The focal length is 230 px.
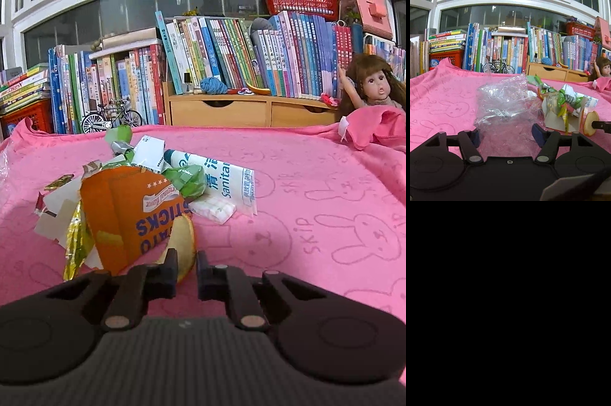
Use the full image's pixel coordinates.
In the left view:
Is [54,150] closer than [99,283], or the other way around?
[99,283]

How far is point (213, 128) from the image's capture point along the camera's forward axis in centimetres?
53.5

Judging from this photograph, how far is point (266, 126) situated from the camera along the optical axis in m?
0.53

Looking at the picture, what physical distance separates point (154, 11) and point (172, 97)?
45.5cm

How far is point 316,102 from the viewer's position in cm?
47.7

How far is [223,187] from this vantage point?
22.5 cm

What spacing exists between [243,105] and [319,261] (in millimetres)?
436

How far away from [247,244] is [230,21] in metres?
0.56

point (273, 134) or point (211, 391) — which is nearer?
point (211, 391)

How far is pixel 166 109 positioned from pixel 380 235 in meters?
0.52

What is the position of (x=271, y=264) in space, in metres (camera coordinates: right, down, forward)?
(0.057, 0.050, 0.183)

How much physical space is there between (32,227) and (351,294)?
1.099 feet

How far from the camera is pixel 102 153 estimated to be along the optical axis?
427mm

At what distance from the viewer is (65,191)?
20.6 centimetres

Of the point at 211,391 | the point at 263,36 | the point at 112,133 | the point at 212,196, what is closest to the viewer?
the point at 211,391

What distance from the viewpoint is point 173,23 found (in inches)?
18.47

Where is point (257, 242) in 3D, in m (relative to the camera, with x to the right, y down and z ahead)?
(0.050, 0.036, 0.206)

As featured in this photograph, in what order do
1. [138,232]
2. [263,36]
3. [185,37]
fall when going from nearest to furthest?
[138,232] < [263,36] < [185,37]

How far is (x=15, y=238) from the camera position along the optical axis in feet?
0.68

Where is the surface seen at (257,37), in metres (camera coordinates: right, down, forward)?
(0.139, -0.393, 0.443)

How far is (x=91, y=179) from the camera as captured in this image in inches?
5.68

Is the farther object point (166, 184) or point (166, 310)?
point (166, 184)
